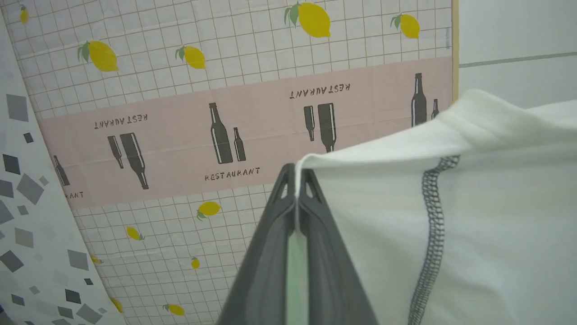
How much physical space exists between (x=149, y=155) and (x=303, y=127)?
465 millimetres

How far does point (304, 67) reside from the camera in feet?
1.99

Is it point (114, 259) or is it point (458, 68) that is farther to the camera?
point (114, 259)

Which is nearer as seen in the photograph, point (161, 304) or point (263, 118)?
point (263, 118)

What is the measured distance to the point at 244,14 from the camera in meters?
0.57

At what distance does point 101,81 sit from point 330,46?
0.64 metres

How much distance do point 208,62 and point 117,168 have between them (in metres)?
0.43

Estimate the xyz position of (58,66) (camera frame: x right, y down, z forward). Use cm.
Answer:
(-64.0, -24.6, 58.4)

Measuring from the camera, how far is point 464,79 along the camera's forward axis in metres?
0.64

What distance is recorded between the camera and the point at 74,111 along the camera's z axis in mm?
615

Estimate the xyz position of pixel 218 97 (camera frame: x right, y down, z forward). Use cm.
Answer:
(-19.4, -16.0, 61.9)

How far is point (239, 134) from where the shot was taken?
645 millimetres

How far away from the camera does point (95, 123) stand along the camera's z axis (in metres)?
0.62

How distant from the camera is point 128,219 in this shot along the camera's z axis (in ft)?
2.31

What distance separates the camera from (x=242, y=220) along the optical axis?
713 mm

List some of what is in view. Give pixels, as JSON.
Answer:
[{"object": "white shirt", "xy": [487, 225]}]

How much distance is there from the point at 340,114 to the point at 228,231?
513 mm
